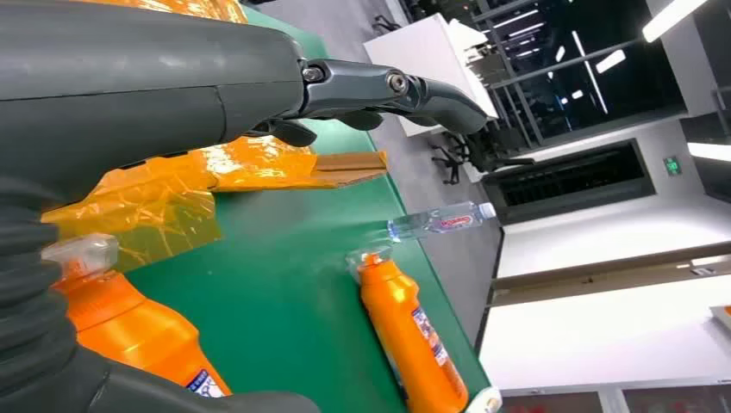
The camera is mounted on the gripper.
Guess how far the surface at (x=124, y=241) is from the lens. Roughly is fine.
Its depth is about 0.22 m.
